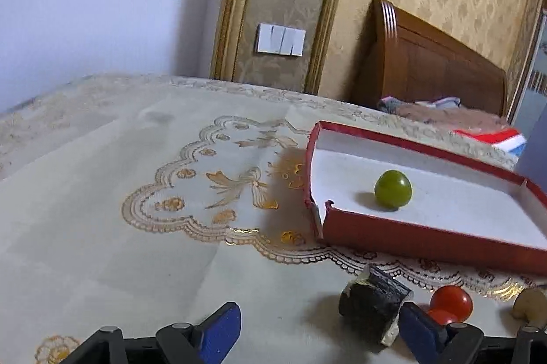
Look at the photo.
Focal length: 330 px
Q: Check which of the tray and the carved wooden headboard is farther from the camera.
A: The carved wooden headboard.
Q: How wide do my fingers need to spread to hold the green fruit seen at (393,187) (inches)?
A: Looks like 1.4 inches.
